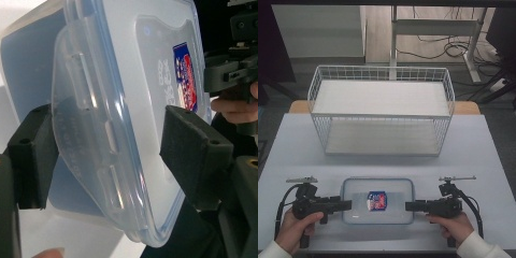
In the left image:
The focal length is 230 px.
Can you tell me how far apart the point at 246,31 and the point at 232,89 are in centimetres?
6.7

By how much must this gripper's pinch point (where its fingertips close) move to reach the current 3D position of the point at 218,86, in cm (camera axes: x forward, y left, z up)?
(13.8, -9.8, 3.7)

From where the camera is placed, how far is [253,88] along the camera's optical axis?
0.896ft

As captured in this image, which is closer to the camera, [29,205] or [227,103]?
[29,205]

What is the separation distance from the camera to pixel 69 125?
10.0cm

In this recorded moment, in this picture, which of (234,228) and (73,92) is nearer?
(234,228)

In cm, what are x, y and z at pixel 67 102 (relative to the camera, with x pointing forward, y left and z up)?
(9.8, 2.7, 1.1)

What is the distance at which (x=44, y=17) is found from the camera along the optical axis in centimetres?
9.8

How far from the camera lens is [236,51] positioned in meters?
0.29

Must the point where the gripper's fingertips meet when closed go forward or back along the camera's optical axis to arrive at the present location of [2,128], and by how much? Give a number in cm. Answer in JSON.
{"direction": "forward", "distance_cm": 2.9}

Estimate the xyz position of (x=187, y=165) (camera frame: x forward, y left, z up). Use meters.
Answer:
(0.091, -0.021, -0.014)

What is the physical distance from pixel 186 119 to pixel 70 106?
47 millimetres

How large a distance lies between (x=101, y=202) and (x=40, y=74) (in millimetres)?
68

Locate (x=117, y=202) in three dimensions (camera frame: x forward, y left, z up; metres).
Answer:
(0.103, 0.005, -0.032)

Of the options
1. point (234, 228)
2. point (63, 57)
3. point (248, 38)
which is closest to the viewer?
point (234, 228)

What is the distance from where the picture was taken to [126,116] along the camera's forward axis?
0.317 feet

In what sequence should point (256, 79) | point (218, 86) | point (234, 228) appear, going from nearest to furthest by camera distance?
point (234, 228) → point (218, 86) → point (256, 79)

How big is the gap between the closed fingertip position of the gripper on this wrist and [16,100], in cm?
5.8

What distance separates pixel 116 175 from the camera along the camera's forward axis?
0.10 m

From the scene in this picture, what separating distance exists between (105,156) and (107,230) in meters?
0.10

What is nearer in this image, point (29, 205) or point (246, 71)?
point (29, 205)

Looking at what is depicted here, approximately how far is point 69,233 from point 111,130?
0.09 metres

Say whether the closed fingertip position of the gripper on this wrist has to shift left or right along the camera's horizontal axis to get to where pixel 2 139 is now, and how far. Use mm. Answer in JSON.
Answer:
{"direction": "left", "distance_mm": 66}

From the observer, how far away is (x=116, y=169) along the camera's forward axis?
99mm

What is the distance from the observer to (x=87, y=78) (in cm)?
9.2

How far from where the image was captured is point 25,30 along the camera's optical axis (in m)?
0.10

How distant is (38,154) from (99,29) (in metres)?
0.05
